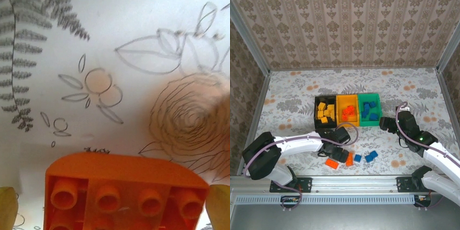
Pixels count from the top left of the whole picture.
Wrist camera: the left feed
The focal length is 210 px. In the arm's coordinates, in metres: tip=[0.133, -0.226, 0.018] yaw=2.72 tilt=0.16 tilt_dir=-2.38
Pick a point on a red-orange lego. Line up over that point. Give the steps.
Red-orange lego: pixel (122, 202)
Going straight down, the gripper lands at: (112, 195)
Error right in the image ≈ 0.003 m
Error up in the image ≈ 0.005 m (as if seen from straight overhead; perspective puts the point's pixel below the landing spot)
Image right, in the arm's axes = (cos(yaw), sin(yaw)) = (cos(2.72), sin(2.72)) = (-0.912, 0.409)
Image up, in the arm's axes = (-sin(yaw), cos(yaw)) = (-0.409, -0.912)
Move = error right × image right + error up × image up = 0.003 × (-0.912, 0.409) + 0.005 × (-0.409, -0.912) = (-0.005, -0.003) m
New position = tip + move = (0.133, -0.226) + (-0.005, -0.003) = (0.128, -0.229) m
Distance to move = √((-0.005)² + (-0.003)²) = 0.006 m
Lined up already (within 0.02 m)? 0.006 < 0.02, so yes
